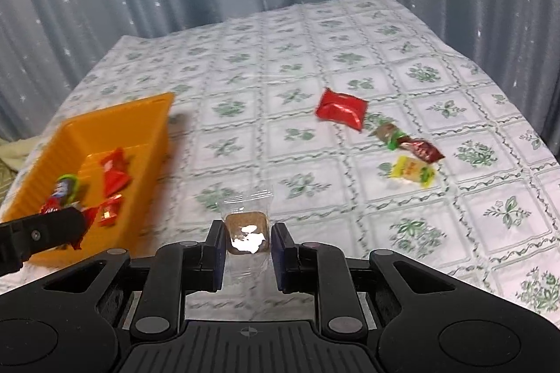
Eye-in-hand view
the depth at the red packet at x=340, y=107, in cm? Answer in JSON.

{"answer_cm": 40.1}

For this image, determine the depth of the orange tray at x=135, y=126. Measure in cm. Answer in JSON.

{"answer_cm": 47.9}

